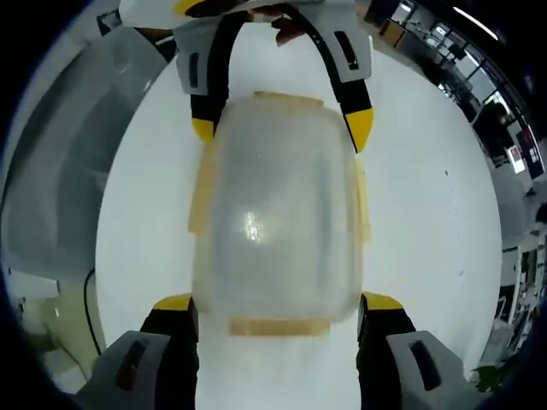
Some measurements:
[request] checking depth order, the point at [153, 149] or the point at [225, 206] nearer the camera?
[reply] The point at [225, 206]
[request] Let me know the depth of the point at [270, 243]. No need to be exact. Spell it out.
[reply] One hundred thirty-two millimetres
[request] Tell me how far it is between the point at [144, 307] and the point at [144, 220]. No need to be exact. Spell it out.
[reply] Ninety-eight millimetres
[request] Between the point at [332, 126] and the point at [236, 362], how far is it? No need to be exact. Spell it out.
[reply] Two hundred sixty-five millimetres
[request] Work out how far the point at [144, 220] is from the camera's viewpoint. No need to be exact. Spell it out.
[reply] One hundred sixty-two millimetres
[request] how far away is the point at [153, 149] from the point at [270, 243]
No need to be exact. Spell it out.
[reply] One hundred ninety millimetres
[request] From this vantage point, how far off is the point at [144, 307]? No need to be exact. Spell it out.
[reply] One hundred thirty-nine millimetres
